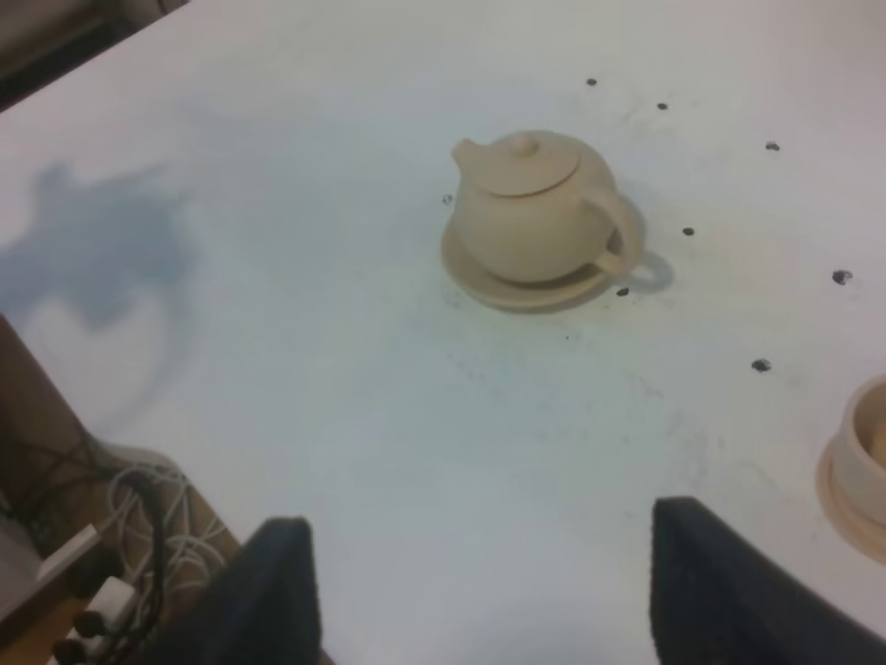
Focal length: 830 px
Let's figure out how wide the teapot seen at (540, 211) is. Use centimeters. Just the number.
9.2
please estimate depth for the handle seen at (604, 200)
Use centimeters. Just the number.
41.2
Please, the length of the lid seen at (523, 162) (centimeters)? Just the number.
6.4
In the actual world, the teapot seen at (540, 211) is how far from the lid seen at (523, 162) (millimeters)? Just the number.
29
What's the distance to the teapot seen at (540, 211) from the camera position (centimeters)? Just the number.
42.2
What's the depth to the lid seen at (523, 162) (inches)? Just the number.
17.0
